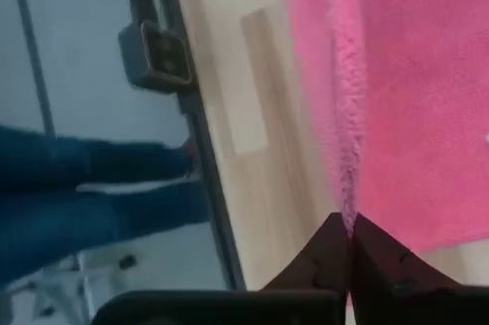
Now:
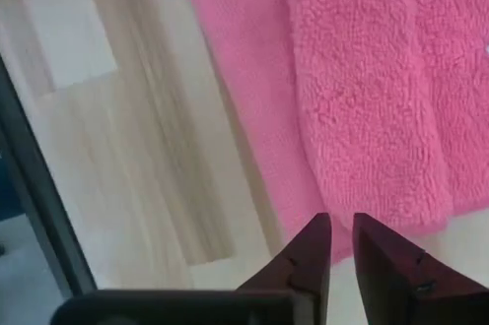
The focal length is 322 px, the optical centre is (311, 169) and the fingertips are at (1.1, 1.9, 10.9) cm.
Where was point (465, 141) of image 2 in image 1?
[471, 194]
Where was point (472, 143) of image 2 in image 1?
[476, 196]
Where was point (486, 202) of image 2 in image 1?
[484, 235]
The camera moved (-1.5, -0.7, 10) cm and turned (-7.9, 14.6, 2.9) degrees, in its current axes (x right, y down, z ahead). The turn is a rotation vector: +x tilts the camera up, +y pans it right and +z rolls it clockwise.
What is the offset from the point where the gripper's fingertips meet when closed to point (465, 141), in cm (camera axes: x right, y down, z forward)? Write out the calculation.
Same point in image 1: (471, 194)
Lens distortion: small
Without the rotation = (471, 194) rotated by (7.9, -14.6, -2.9) degrees = (378, 144)
Shift in x = 378 − 465 = -87 px
Pixels from centre = 378 − 311 = 67 px
Depth = (focal length × move right − pixels from centre × move ahead) ÷ shift = (322 × (-1.5) − 67 × 10) ÷ (-87) = (-483 − 670) ÷ (-87) = -1153 ÷ (-87) = 13.3 cm
Right of the camera = (x − centre x) × depth ÷ focal length = (465 − 311) × 13.3 ÷ 322 = 6.4 cm
Down from the camera = (y − centre y) × depth ÷ focal length = (141 − 169) × 13.3 ÷ 322 = -1.2 cm
Offset = (right, down, depth) − fingertips = (6.4, -1.2, 13.3) − (1.1, 1.9, 10.9) = (5.3, -3.1, 2.4) cm
Is that point where the fingertips would close? no
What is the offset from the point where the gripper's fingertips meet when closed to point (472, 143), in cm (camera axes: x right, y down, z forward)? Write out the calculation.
Same point in image 1: (476, 196)
Lens distortion: small
Without the rotation = (476, 196) rotated by (7.9, -14.6, -2.9) degrees = (382, 145)
Shift in x = 382 − 472 = -90 px
Pixels from centre = 382 − 311 = 71 px
Depth = (focal length × move right − pixels from centre × move ahead) ÷ shift = (322 × (-1.5) − 71 × 10) ÷ (-90) = (-483 − 710) ÷ (-90) = -1193 ÷ (-90) = 13.3 cm
Right of the camera = (x − centre x) × depth ÷ focal length = (472 − 311) × 13.3 ÷ 322 = 6.7 cm
Down from the camera = (y − centre y) × depth ÷ focal length = (143 − 169) × 13.3 ÷ 322 = -1.1 cm
Offset = (right, down, depth) − fingertips = (6.7, -1.1, 13.3) − (1.1, 1.9, 10.9) = (5.6, -3.0, 2.4) cm
Is that point where the fingertips would close? no
